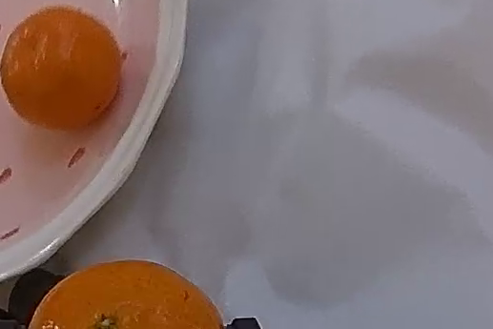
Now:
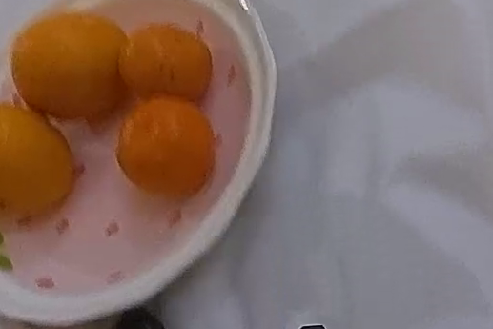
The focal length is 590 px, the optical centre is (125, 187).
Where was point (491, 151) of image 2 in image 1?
[468, 43]
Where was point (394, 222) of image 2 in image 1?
[351, 137]
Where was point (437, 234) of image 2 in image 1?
[408, 149]
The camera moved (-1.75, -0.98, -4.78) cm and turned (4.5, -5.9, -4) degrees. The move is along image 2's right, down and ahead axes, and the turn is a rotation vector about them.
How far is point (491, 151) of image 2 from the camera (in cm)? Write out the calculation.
In image 1: (468, 43)
Lens distortion: too large to triangulate
Depth by eye ≈ 18.4 cm
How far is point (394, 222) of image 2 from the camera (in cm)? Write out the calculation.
In image 1: (351, 137)
Lens distortion: too large to triangulate
Depth by eye ≈ 19.9 cm
